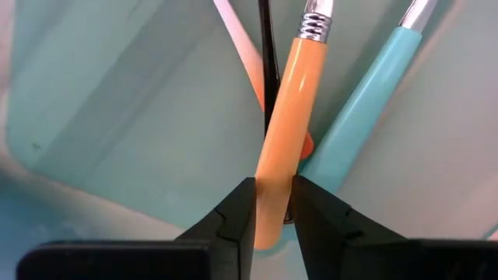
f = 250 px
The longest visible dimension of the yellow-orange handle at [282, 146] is 9 cm.
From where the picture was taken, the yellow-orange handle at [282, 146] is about 10 cm away.
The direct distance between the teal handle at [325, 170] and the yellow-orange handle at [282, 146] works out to 3 cm.
